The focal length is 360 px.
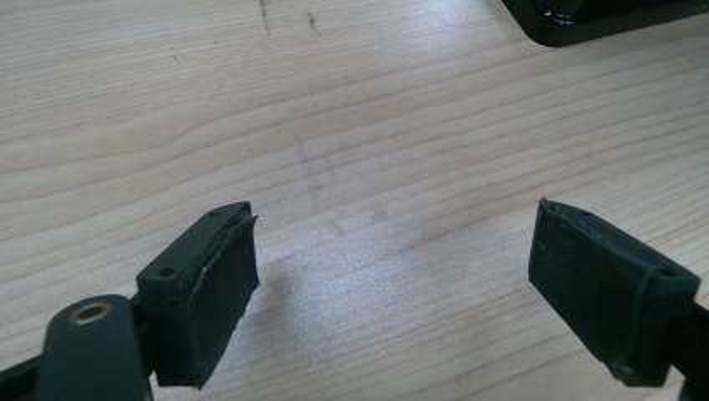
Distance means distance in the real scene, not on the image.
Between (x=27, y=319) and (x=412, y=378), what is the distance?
0.386 feet

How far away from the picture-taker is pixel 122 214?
0.125m

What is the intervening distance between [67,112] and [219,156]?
0.066 meters

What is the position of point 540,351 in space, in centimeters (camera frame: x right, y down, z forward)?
(5.8, 4.7, 11.1)

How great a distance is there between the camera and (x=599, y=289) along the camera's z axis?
0.071 m

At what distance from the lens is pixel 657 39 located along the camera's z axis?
0.566 feet

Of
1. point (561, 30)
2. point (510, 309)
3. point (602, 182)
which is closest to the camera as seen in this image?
point (510, 309)

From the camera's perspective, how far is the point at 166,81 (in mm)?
150

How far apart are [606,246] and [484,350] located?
5.6 cm

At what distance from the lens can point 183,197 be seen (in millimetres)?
128

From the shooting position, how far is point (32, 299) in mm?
112

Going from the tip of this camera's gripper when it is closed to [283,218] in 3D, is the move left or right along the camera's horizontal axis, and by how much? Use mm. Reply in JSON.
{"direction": "left", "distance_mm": 35}

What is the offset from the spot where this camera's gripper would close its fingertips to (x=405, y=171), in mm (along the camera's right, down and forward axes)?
(9, -17, 24)

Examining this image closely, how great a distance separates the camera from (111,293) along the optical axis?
114 mm

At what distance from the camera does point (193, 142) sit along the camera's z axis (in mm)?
138

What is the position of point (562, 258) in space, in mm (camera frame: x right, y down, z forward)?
(48, 13, 82)

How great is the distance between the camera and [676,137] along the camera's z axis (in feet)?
0.483

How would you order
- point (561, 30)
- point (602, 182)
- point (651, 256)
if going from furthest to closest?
point (561, 30) > point (602, 182) > point (651, 256)

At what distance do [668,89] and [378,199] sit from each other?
14.2 centimetres

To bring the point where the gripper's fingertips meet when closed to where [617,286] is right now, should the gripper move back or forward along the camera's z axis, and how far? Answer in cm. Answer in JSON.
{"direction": "back", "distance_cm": 4.6}

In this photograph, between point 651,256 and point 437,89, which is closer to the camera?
point 651,256

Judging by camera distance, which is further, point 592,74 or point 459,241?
point 592,74

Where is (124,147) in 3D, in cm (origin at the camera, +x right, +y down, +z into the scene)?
(-8.6, -2.0, 13.6)

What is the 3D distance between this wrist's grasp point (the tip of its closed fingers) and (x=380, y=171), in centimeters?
2.9

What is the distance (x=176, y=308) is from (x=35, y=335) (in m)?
0.082

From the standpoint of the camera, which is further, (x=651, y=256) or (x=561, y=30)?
(x=561, y=30)
